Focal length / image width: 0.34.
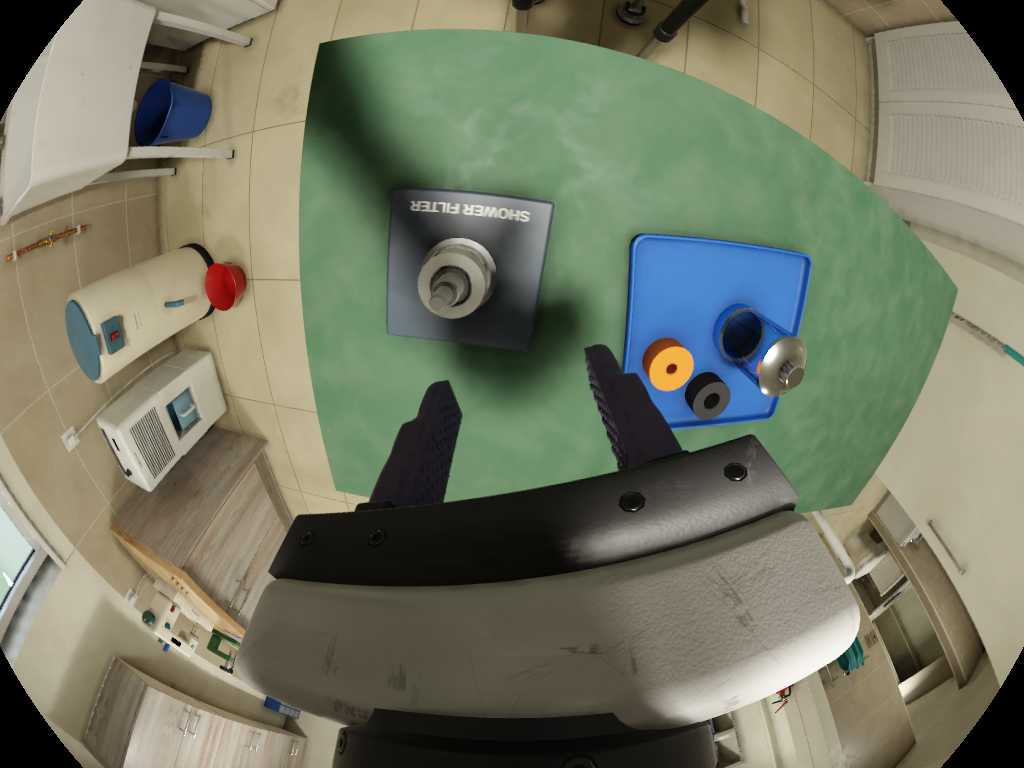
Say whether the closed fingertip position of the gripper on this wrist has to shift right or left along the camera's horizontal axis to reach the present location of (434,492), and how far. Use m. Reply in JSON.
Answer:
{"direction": "left", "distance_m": 0.029}

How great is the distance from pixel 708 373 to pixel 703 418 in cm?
4.7

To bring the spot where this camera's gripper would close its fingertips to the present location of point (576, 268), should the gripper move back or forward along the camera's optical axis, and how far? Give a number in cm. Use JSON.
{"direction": "forward", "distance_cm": 12.7}

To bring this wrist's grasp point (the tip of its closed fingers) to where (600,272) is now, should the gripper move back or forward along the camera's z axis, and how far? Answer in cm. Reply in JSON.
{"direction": "forward", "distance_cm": 12.8}

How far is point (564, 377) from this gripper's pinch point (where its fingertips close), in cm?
18.5

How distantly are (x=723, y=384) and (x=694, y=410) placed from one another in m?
0.040

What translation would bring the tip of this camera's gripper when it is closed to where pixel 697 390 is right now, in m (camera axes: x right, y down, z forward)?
(0.181, 0.007, 0.158)

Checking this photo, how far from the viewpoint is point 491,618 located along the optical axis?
0.043 meters

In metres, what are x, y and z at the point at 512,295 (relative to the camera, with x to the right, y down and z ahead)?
(0.000, -0.072, 0.277)

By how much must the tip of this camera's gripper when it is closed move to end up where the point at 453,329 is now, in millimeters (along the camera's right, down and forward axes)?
(-54, -46, 140)

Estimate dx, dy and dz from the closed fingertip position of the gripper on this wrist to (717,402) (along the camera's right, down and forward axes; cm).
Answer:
(21.0, 2.0, 16.4)

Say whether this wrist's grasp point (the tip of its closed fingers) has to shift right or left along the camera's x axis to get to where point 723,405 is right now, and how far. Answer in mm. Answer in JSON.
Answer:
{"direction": "right", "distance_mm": 217}

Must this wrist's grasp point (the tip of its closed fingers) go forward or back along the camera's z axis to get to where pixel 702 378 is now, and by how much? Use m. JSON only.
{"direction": "forward", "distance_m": 0.162}

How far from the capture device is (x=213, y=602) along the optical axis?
34.41 inches

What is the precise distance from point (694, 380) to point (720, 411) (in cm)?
4.6

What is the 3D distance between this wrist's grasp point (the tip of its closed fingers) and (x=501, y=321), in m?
0.146

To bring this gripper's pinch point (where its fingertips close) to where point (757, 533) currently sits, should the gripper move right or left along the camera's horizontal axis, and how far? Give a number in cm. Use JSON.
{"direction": "right", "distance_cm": 3.4}

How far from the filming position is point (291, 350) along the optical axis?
1.235m

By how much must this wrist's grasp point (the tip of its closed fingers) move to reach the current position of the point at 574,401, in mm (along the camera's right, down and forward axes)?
(59, 18, 192)

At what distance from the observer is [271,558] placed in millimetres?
1454
